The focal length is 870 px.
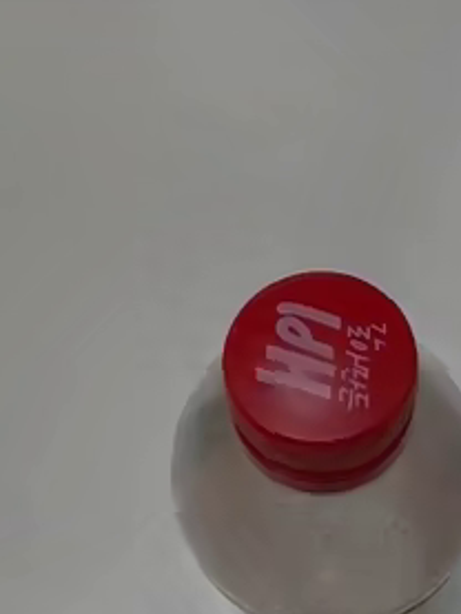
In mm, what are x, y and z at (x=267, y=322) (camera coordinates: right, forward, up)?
(6, 138, -3)

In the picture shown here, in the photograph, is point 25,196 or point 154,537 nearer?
point 154,537

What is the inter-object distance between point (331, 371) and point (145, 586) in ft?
0.722

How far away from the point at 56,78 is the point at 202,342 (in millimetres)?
164

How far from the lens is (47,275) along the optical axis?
1.280ft

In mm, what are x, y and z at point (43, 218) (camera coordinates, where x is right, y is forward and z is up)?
(-86, 404, 40)

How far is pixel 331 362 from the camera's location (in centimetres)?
13.3

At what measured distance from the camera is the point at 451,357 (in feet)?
1.150

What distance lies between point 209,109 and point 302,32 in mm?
62

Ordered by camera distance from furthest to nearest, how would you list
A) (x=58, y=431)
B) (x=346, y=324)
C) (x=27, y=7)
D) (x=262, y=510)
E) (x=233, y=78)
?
1. (x=27, y=7)
2. (x=233, y=78)
3. (x=58, y=431)
4. (x=262, y=510)
5. (x=346, y=324)

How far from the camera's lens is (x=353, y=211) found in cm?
38.6

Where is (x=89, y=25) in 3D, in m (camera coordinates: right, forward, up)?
(-0.071, 0.452, 0.142)

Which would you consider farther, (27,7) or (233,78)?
(27,7)

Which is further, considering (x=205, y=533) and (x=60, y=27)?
(x=60, y=27)

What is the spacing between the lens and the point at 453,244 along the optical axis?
1.226 feet

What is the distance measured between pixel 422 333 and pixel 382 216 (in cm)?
5.8

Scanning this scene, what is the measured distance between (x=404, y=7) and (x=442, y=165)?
93 mm

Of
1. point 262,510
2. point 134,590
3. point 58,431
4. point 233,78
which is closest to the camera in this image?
point 262,510

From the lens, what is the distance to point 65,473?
0.348m

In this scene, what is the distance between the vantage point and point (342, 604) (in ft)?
0.567

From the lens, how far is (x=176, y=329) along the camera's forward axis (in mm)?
371

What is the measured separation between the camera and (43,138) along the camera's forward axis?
0.424 meters

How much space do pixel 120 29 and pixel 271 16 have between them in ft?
0.248
